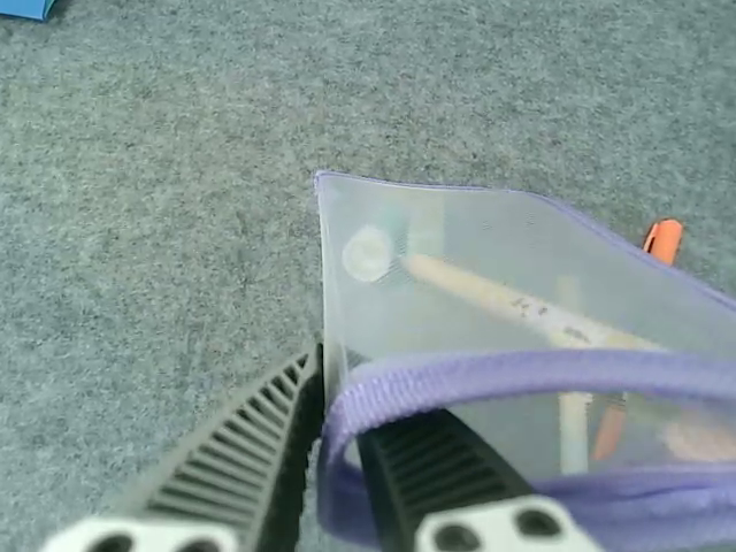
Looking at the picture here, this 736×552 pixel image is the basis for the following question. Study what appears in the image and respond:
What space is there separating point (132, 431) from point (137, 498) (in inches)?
7.39

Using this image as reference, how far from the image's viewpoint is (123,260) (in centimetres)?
27.6

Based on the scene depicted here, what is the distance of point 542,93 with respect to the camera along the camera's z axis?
0.33 meters

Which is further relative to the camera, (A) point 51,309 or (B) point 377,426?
(A) point 51,309

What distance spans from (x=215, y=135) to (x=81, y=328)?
0.13m

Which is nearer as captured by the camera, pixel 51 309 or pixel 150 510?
pixel 150 510

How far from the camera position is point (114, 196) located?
289mm

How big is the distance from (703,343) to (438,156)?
17.0cm

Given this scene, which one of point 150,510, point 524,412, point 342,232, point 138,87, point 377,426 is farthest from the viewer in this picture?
point 138,87

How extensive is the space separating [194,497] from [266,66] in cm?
29.6

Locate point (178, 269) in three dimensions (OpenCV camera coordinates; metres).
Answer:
(-0.099, -0.003, 0.276)

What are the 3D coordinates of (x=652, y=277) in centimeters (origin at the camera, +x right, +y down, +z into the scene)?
(15.1, 0.1, 27.5)

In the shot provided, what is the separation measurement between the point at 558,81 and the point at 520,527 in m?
0.32

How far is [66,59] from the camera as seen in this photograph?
31.8 cm

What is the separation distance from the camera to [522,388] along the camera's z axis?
0.320 feet

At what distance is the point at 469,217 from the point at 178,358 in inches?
6.56

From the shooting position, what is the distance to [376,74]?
12.91 inches

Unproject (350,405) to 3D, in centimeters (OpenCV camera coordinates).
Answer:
(-0.3, 2.5, 10.0)

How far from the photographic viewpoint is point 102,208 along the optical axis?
0.937 ft

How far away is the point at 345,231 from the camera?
0.27 meters

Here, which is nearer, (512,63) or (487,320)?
(487,320)

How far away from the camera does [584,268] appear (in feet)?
0.89

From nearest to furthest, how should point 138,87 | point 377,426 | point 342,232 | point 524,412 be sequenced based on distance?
point 377,426, point 524,412, point 342,232, point 138,87
